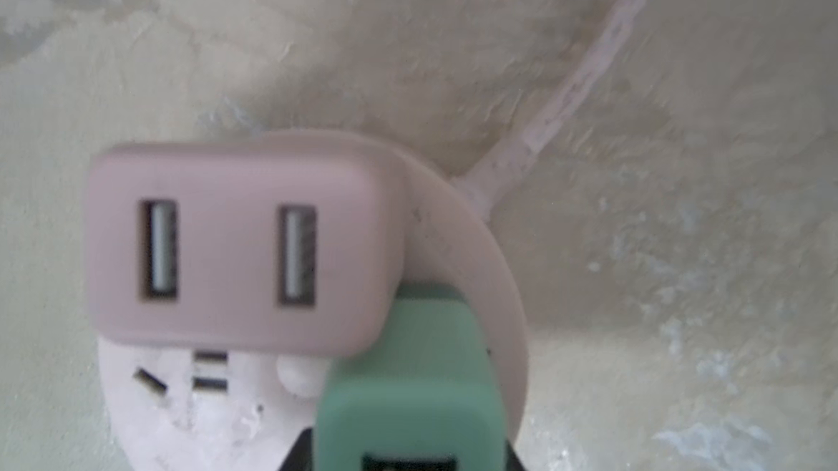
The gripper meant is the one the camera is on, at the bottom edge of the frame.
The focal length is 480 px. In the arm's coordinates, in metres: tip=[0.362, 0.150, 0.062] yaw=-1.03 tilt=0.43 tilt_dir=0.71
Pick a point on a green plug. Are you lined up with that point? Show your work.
Green plug: at (410, 434)
Spot straight below the gripper: (396, 464)
Offset right in the picture ≈ 0.004 m
Offset up in the picture ≈ 0.022 m
Picture right, in the arm's axes = (cos(yaw), sin(yaw)) = (cos(-1.03), sin(-1.03)) = (0.515, -0.857)
Picture up, in the arm's axes = (-sin(yaw), cos(yaw)) = (0.857, 0.515)
Move = offset right · picture right + offset up · picture up = 0.004 · (0.515, -0.857) + 0.022 · (0.857, 0.515) = (0.021, 0.008) m
Target = tip + move = (0.362, 0.150) + (0.021, 0.008) = (0.383, 0.158) m
Distance to move = √(0.021² + 0.008²) = 0.022 m
Lined up (within 0.02 m)? 0.022 ≥ 0.02, so no
